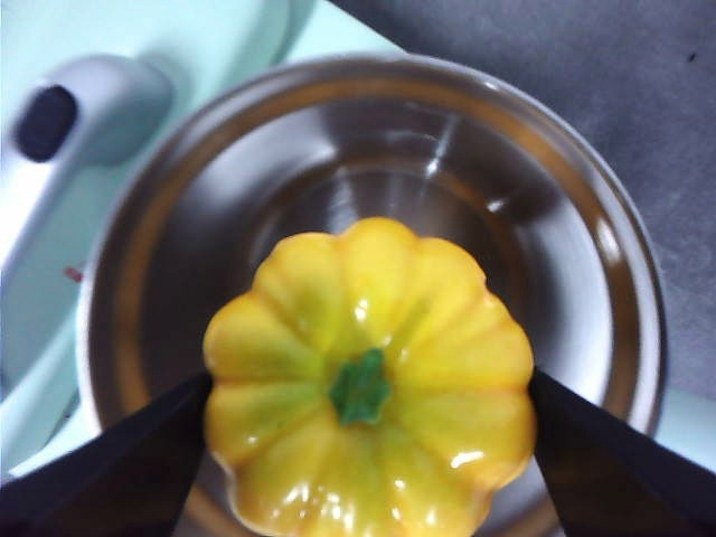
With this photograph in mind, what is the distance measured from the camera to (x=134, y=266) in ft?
0.470

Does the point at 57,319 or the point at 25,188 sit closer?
the point at 25,188

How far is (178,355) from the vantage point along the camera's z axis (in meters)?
0.165

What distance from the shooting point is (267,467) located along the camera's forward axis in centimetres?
9.4

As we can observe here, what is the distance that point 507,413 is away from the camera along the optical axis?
0.098 meters

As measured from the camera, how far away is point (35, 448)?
8.96 inches

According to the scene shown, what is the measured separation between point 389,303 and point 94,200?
0.441ft

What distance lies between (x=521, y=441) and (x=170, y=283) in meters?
0.111

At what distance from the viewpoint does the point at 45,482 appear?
76 millimetres

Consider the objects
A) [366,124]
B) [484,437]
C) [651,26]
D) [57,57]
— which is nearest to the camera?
[484,437]

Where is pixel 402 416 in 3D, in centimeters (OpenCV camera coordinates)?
(0.7, 2.9, 9.8)

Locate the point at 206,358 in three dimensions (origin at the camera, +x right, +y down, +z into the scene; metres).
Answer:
(-0.034, 0.020, 0.108)

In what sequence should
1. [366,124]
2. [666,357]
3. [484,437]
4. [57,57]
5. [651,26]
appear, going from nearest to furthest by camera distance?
[484,437] → [666,357] → [366,124] → [57,57] → [651,26]

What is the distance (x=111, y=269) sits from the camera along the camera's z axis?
0.448 feet

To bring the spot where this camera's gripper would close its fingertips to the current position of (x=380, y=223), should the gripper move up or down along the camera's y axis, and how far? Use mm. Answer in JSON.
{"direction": "up", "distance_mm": 40}

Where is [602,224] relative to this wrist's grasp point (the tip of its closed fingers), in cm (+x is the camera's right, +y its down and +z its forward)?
(5.7, -4.0, 0.1)

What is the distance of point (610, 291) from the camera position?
127 millimetres

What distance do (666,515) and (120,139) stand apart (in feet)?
0.570

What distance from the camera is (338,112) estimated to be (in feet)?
0.472

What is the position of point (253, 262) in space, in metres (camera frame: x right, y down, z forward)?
(-0.039, -0.002, 0.173)

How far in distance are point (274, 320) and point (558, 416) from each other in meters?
0.060

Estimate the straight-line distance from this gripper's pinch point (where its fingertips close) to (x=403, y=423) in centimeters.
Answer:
2.6

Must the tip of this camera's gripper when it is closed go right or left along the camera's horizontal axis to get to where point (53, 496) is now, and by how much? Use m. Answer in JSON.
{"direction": "left", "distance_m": 0.046}

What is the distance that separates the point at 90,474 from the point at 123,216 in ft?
0.247

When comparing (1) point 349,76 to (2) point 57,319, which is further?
(2) point 57,319

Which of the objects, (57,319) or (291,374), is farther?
(57,319)

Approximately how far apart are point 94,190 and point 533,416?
165 millimetres
